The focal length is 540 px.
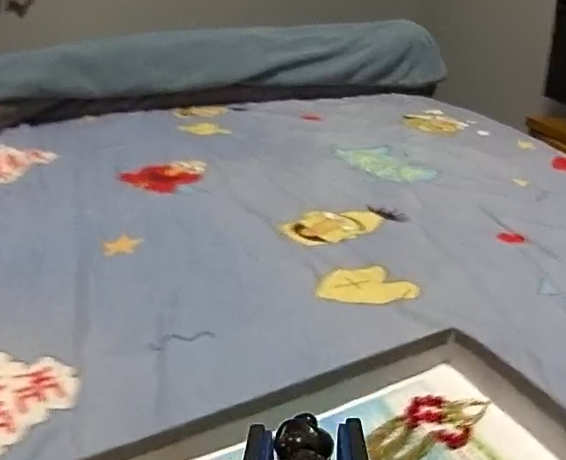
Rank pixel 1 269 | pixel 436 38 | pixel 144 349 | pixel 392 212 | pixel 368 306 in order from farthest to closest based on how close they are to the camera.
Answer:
pixel 436 38
pixel 392 212
pixel 1 269
pixel 368 306
pixel 144 349

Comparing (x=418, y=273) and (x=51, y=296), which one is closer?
(x=51, y=296)

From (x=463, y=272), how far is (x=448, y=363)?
16.4cm

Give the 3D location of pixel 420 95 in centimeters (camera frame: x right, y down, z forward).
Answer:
(34.5, -34.8, 131.9)

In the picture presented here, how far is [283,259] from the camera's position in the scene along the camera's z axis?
1.848 feet

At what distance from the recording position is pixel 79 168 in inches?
31.79

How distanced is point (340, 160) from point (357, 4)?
1.90 m

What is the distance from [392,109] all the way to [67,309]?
875 millimetres

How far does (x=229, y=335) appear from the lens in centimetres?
44.5

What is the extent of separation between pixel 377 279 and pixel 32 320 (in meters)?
0.34

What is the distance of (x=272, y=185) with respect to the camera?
0.75 meters

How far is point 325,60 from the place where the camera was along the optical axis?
1.22m

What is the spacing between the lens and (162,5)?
211.6 centimetres

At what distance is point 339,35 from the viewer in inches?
49.89

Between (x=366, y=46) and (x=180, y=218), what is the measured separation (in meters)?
0.82

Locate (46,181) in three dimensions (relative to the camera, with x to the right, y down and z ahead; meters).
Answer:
(-0.354, -0.081, 0.759)

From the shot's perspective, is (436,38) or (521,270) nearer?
(521,270)

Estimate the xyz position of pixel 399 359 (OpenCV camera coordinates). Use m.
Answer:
(0.086, 0.095, 0.383)

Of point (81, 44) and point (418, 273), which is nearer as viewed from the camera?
point (418, 273)

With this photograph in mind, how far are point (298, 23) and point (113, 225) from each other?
202.1 cm

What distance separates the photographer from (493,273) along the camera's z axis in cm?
54.4

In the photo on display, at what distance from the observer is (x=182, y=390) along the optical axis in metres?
0.38

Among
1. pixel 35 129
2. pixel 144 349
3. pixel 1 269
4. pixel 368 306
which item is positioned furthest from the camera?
pixel 35 129
